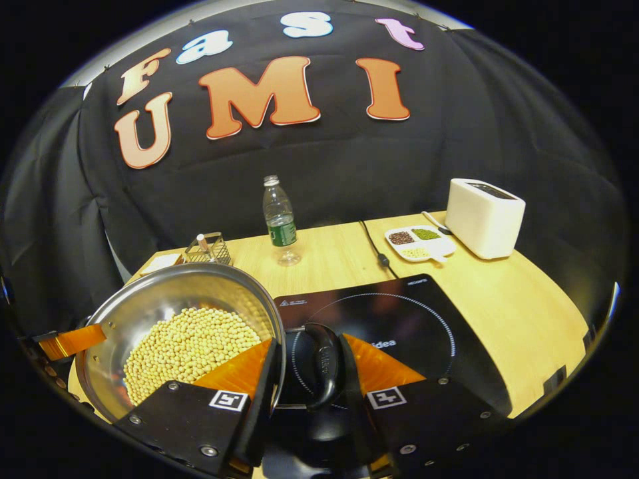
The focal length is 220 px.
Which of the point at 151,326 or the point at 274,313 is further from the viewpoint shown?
the point at 151,326

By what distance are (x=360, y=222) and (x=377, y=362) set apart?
2.005 ft

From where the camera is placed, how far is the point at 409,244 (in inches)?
19.34

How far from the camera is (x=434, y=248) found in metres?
0.458

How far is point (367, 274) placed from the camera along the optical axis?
0.436 metres

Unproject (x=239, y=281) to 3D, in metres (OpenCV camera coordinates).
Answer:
(-0.084, 0.050, 0.207)

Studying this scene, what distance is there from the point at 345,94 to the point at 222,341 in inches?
30.18

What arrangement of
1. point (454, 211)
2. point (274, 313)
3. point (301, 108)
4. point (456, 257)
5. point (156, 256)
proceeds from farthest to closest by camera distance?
point (156, 256) → point (301, 108) → point (454, 211) → point (456, 257) → point (274, 313)

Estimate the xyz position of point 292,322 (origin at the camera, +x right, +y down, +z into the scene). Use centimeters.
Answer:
(-3.7, 13.6, 28.0)

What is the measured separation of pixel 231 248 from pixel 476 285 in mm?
669

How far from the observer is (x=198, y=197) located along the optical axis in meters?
0.667

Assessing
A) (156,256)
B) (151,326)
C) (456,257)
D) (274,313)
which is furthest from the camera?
(156,256)

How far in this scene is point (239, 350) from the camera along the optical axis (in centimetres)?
18.0

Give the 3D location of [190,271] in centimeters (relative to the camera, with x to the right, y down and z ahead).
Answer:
(-15.9, 4.5, 22.3)

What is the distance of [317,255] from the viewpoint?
21.02 inches

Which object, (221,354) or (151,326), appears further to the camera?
(151,326)

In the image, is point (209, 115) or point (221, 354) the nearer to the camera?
point (221, 354)

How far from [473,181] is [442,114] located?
378 mm

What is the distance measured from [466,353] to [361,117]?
2.395 feet

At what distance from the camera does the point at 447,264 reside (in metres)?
0.417

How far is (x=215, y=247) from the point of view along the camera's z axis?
45.3 cm

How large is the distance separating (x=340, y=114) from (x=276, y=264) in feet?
1.834

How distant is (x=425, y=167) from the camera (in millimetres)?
686
